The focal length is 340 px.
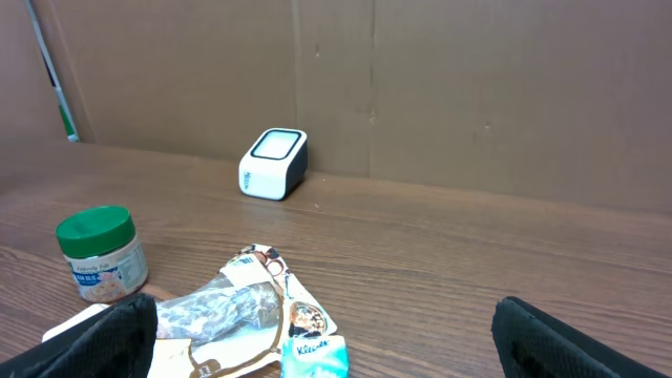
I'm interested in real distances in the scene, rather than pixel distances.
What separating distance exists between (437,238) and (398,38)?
12.73 inches

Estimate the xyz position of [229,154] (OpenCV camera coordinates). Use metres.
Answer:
(-0.234, -0.074, 0.768)

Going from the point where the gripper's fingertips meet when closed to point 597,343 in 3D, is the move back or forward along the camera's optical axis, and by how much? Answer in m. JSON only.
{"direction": "back", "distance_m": 0.027}

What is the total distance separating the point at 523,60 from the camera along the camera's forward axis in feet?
1.640

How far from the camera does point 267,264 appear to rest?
365 mm

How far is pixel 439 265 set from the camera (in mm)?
412

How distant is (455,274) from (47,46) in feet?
3.598

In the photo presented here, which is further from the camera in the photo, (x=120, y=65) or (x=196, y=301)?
(x=120, y=65)

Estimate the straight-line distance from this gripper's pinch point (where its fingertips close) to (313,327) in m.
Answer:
0.240

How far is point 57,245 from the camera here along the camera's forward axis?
0.458 meters

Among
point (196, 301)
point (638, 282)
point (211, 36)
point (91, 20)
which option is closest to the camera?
point (196, 301)

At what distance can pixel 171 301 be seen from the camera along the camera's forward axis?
1.088 ft

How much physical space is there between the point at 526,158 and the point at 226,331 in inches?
20.20

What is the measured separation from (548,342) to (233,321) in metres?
0.281

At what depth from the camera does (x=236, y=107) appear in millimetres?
710

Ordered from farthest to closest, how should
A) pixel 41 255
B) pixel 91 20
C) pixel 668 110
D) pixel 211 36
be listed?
pixel 91 20
pixel 211 36
pixel 668 110
pixel 41 255

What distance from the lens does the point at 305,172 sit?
2.244 ft

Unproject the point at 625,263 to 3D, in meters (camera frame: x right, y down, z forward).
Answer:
(0.356, 0.092, 0.411)

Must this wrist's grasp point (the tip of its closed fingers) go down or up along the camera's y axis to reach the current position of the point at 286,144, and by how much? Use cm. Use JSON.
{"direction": "up", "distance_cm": 11.0}

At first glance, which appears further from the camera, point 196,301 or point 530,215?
point 530,215

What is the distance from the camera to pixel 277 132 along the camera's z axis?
24.52 inches

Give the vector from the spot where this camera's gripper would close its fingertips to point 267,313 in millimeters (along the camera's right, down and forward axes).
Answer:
(-60, 81, 217)

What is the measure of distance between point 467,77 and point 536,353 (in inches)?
20.82

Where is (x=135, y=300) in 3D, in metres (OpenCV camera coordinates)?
(-0.049, 0.028, 0.085)

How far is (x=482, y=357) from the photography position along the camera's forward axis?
11.61 inches

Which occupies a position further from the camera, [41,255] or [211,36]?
[211,36]

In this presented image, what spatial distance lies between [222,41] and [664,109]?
28.48 inches
